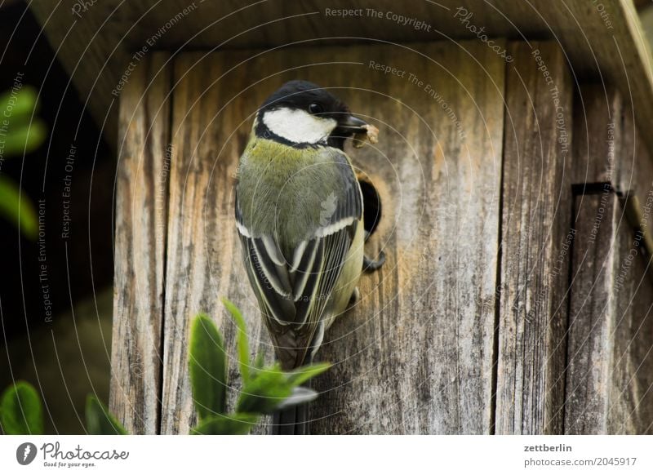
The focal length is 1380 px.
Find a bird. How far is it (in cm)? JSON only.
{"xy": [301, 222], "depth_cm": 53.3}
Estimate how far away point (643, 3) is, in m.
0.611
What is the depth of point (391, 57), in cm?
57.2
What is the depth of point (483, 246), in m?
0.551
